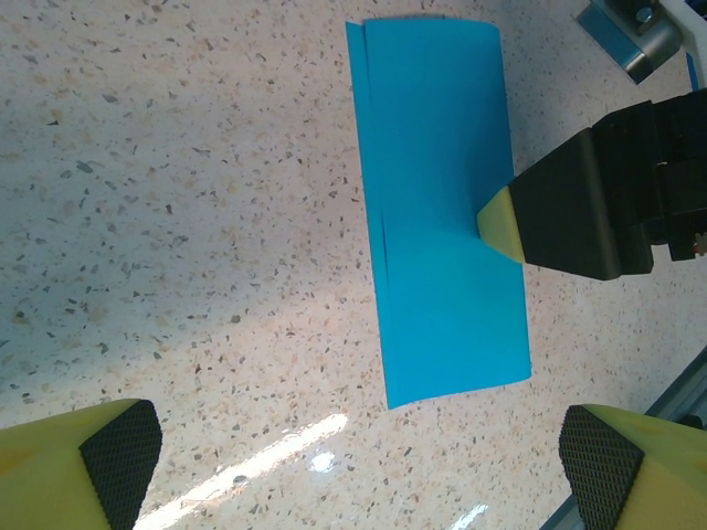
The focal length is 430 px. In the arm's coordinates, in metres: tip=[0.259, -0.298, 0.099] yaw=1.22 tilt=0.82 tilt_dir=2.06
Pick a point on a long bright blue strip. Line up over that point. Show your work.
Long bright blue strip: pixel (442, 210)
Spot straight below the gripper: (225, 372)
Gap right in the picture ≈ 0.114 m
Gap up in the picture ≈ 0.078 m
Picture right, in the arm's axes = (cos(yaw), sin(yaw)) = (cos(1.22), sin(1.22)) = (0.344, 0.939)
Picture up, in the arm's axes = (-sin(yaw), cos(yaw)) = (-0.939, 0.344)
Move = gap right × picture right + gap up × picture up = 0.114 × (0.344, 0.939) + 0.078 × (-0.939, 0.344) = (-0.034, 0.134) m
Goal = tip + move = (0.259, -0.298) + (-0.034, 0.134) = (0.225, -0.164) m
Length of the move = √((-0.034)² + 0.134²) = 0.138 m
Already lined up (within 0.02 m)? 0.138 ≥ 0.02, so no
